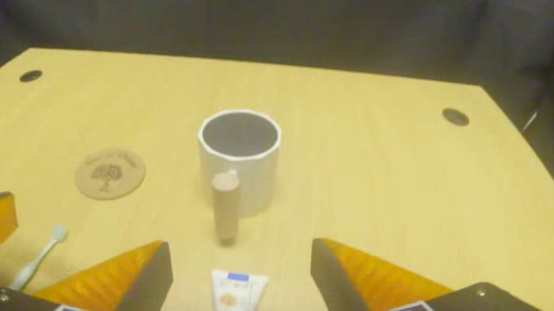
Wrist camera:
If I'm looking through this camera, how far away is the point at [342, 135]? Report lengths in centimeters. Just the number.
46.6
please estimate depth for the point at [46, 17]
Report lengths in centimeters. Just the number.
63.8
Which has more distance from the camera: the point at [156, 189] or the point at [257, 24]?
point at [257, 24]
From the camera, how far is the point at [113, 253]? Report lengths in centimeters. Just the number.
26.6
